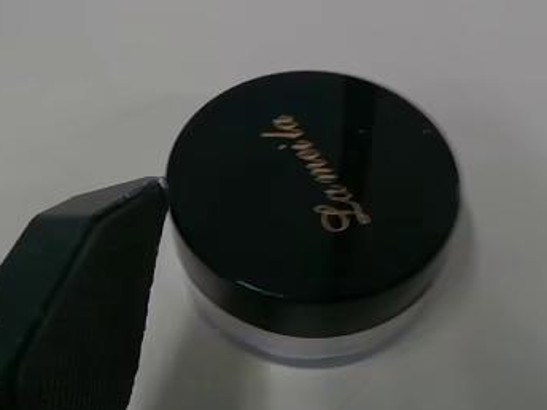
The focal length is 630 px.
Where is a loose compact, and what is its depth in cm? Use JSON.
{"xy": [312, 210], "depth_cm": 9.3}
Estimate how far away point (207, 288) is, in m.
0.094
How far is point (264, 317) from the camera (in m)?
0.091
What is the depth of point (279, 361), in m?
0.112
